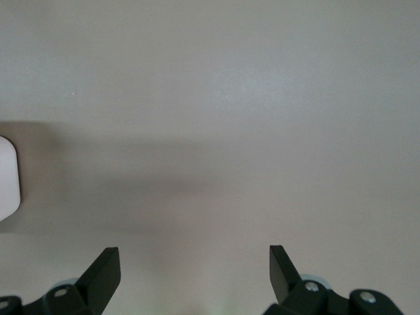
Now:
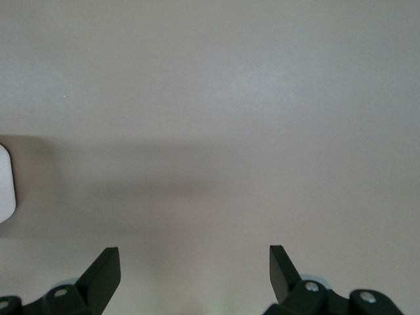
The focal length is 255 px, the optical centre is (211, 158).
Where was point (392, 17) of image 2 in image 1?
[404, 24]
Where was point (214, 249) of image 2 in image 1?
[217, 251]
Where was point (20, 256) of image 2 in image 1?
[22, 251]
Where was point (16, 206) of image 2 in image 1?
[21, 200]
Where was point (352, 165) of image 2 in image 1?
[359, 171]
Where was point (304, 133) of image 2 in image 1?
[312, 138]
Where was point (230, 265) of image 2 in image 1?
[233, 267]
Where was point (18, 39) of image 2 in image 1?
[28, 34]
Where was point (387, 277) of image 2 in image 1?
[389, 284]
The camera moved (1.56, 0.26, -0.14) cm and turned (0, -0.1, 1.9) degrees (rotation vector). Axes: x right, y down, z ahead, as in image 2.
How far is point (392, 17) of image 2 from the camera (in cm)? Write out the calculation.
Same point in image 1: (404, 24)
Lens distortion: small
With the camera's turn undone = (404, 24) rotated by (0, 0.1, -1.9) degrees = (400, 17)
Disparity in x = 400 - 392 = 8 px, too small to triangulate
Depth ≈ 52.0 cm
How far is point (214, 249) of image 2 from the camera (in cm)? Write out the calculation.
Same point in image 1: (217, 251)
Lens distortion: small
With the camera's turn undone = (217, 251) rotated by (0, 0.1, -1.9) degrees = (221, 251)
Disparity in x = 221 - 214 = 7 px, too small to triangulate
Depth ≈ 62.7 cm
